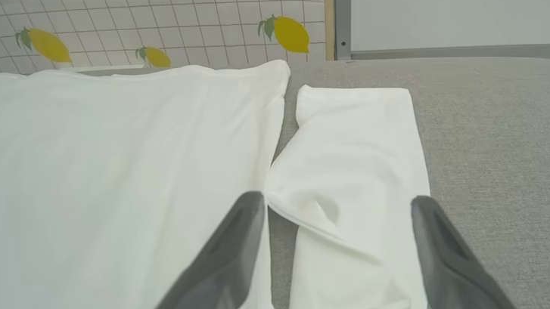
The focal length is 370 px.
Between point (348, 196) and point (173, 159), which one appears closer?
point (348, 196)

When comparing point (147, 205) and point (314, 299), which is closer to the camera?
point (314, 299)

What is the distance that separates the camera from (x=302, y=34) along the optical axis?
88.1 centimetres

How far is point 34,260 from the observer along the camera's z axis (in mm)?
232

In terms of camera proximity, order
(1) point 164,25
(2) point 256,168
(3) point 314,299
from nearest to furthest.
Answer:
(3) point 314,299, (2) point 256,168, (1) point 164,25

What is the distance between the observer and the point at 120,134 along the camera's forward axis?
1.063ft

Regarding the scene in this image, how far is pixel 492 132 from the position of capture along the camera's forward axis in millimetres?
289

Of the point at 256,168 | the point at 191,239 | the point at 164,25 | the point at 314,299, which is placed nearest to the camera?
the point at 314,299

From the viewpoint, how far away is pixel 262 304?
0.622ft

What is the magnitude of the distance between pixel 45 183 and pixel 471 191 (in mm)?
299

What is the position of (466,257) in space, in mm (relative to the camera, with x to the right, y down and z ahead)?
(42, 22, 76)

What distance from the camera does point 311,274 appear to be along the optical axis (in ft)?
0.643

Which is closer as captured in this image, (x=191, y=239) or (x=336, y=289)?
(x=336, y=289)

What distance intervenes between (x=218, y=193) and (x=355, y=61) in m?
0.243

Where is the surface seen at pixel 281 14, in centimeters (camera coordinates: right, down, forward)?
(1.7, -31.5, 86.1)

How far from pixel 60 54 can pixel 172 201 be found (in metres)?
0.898

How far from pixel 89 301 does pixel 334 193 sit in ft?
0.499

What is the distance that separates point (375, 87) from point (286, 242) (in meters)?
0.204

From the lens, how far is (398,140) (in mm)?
286

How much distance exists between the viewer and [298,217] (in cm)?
21.2

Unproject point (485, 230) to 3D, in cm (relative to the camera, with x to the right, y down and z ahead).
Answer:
(12.9, 4.6, 21.3)

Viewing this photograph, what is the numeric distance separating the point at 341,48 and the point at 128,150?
2.645 ft

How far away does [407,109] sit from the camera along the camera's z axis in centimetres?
32.0
